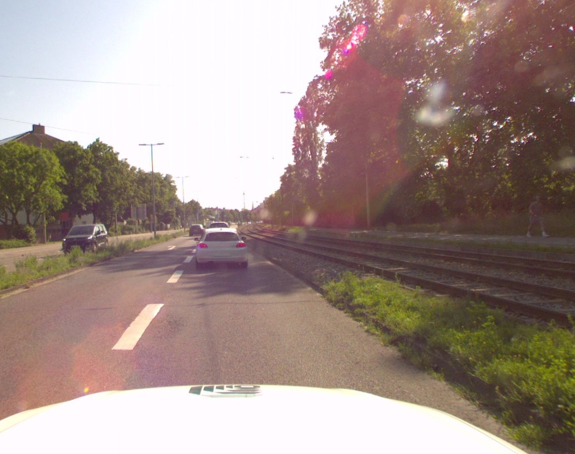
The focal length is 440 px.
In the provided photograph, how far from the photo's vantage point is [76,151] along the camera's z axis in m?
50.8

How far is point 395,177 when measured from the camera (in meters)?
35.8

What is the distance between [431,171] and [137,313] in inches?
1317

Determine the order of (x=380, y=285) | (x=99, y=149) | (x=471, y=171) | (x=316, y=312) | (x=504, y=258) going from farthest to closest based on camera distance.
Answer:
(x=99, y=149) > (x=471, y=171) > (x=504, y=258) > (x=380, y=285) > (x=316, y=312)

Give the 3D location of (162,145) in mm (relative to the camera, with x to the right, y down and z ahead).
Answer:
(-11481, -7237, 37915)

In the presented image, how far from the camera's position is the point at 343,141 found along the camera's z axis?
38.3m

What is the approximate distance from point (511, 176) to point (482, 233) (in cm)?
697

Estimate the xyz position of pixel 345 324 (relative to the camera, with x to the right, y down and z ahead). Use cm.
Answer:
(79, 142, 672)

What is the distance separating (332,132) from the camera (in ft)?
126

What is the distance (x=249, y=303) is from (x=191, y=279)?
170 inches

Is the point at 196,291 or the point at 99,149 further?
the point at 99,149

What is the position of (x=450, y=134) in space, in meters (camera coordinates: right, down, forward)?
(10.19, -5.96, 30.48)

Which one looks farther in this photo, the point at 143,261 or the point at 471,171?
the point at 471,171

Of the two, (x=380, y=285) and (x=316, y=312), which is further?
(x=380, y=285)

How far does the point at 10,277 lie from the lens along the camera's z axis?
1098cm

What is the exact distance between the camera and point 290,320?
695 cm

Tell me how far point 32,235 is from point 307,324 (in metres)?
39.1

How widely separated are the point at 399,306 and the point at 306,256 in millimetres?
10749

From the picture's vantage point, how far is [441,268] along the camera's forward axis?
11.6m

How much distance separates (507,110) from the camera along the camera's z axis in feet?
91.0

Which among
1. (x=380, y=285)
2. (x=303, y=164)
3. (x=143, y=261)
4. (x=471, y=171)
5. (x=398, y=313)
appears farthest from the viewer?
(x=303, y=164)

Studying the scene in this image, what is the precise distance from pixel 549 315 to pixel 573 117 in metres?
27.1

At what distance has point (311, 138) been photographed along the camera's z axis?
73.3 metres
